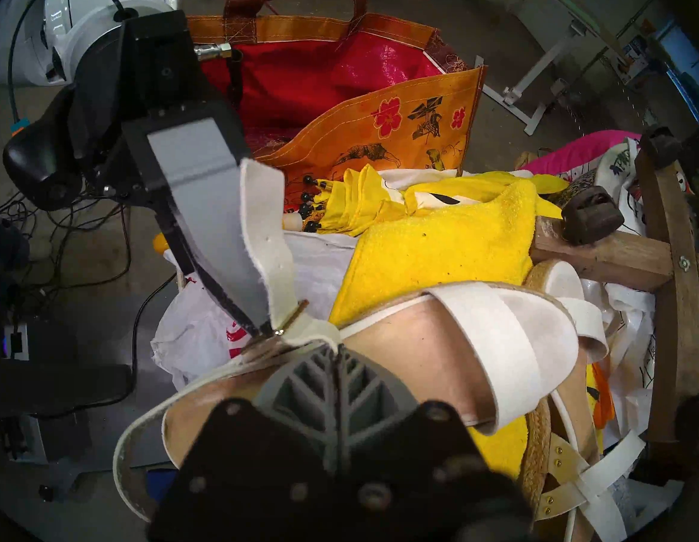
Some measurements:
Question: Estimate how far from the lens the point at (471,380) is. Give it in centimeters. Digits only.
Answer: 17.3

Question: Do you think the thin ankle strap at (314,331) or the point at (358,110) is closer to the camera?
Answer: thin ankle strap at (314,331)

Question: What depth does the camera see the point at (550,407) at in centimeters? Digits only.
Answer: 21.5

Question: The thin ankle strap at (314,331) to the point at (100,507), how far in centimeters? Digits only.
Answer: 120.1

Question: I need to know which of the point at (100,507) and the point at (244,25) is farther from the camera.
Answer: point at (100,507)

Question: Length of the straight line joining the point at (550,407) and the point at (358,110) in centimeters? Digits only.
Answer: 30.3

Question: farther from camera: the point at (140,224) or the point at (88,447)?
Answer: point at (140,224)

